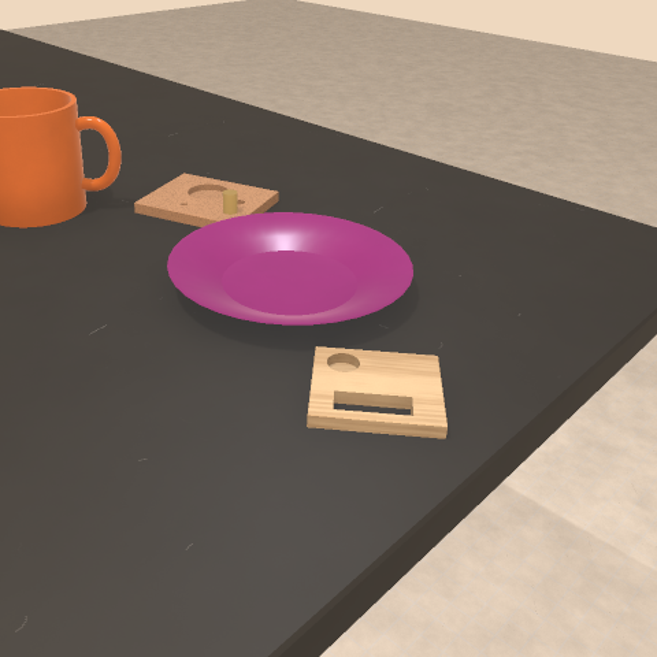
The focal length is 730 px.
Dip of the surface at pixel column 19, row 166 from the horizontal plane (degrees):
88 deg
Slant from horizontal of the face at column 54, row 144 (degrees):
89 deg
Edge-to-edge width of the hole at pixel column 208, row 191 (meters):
0.04m
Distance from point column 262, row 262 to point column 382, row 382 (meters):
0.17m
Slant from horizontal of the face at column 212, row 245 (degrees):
24 deg
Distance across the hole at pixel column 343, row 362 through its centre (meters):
0.02m
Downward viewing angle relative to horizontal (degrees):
32 deg
